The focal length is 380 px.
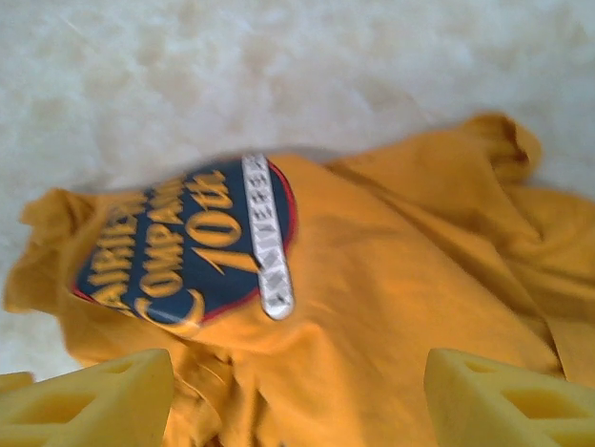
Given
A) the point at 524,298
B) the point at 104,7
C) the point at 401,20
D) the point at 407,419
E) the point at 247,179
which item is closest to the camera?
the point at 407,419

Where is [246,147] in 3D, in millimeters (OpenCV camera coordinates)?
(-45, -67, 332)

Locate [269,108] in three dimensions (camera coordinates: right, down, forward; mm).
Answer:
(-25, -102, 334)

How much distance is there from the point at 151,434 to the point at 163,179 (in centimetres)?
30.1

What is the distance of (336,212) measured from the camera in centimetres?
24.7

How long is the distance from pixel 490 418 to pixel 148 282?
0.21 metres

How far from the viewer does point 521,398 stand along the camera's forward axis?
7.1 cm

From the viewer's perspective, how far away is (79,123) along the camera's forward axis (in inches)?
16.13

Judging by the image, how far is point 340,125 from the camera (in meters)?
0.31

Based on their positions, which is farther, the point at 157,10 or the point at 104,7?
the point at 104,7

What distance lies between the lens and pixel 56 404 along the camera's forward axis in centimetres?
7.0

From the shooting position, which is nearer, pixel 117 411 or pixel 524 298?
pixel 117 411

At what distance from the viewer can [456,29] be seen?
0.30 meters

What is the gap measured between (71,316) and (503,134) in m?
0.34

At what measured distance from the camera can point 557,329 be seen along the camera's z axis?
19.4 centimetres

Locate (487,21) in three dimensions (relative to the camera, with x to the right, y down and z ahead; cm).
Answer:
(14.8, -15.7, 28.9)

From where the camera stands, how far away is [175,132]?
1.189 feet

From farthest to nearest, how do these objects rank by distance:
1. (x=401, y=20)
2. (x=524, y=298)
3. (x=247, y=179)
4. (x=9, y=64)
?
(x=9, y=64) → (x=401, y=20) → (x=247, y=179) → (x=524, y=298)

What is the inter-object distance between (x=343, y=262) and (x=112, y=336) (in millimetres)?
182

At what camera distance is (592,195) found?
239 millimetres

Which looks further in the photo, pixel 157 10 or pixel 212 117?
pixel 157 10

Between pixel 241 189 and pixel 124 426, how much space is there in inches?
8.48

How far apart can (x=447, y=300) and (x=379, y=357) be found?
0.05 metres
